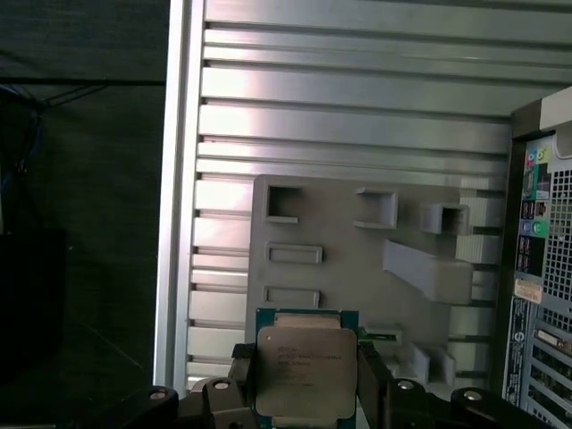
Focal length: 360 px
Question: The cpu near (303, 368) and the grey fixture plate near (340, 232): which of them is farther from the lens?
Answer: Probably the grey fixture plate.

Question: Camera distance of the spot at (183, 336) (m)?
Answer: The spot at (183, 336) sits about 0.385 m away.

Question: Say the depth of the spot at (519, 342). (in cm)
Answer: Roughly 36.8 cm.

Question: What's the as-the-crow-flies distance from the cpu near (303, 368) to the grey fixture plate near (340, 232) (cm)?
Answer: About 23.4 cm apart.

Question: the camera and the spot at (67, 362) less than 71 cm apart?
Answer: No.

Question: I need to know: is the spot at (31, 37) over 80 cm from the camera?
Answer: Yes.

